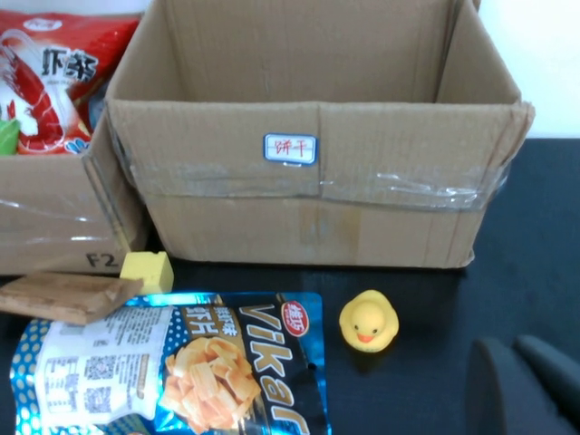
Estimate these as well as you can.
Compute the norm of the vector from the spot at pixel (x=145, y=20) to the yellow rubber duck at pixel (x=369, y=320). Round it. about 0.32 m
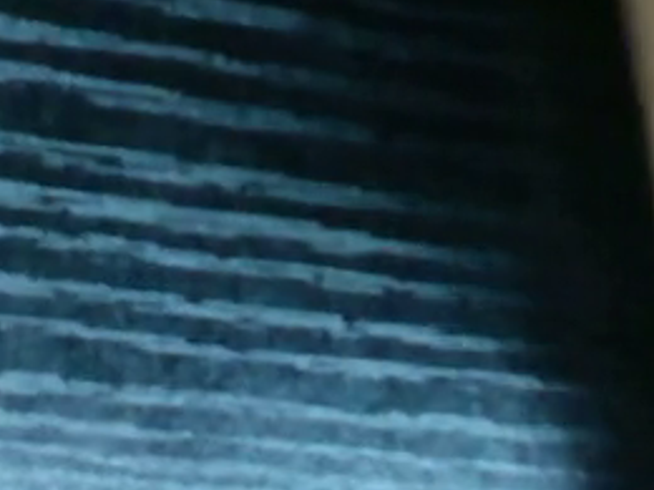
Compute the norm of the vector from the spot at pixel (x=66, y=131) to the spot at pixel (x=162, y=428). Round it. about 0.03 m
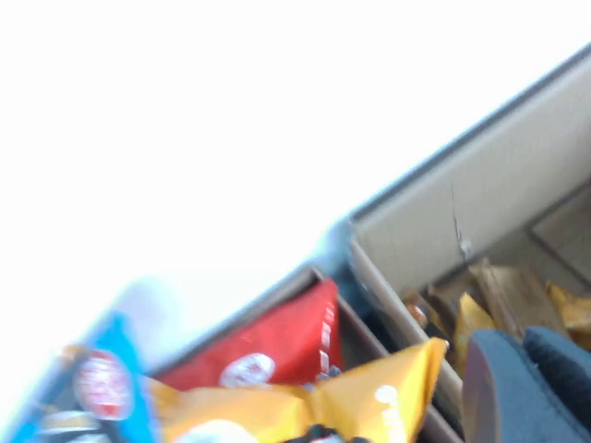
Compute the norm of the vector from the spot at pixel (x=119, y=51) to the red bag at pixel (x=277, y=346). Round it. about 0.24 m
